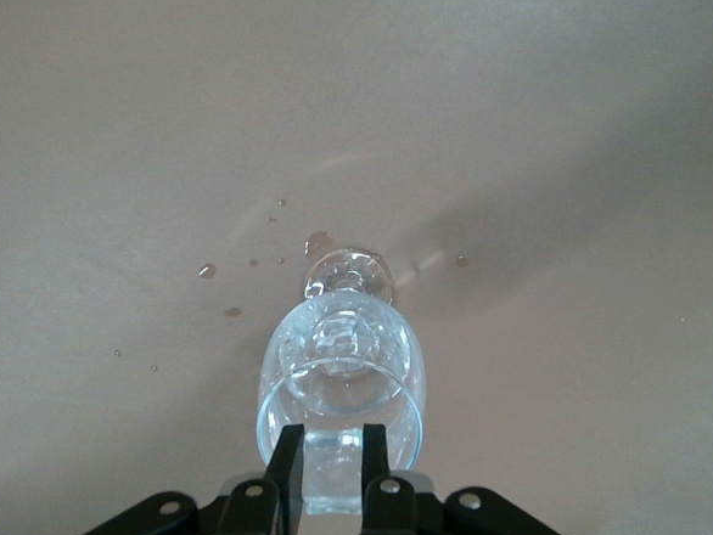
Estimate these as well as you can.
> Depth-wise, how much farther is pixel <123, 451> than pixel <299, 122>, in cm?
6.2
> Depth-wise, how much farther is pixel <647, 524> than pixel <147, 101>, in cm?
7.9
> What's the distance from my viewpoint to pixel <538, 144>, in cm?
34.1
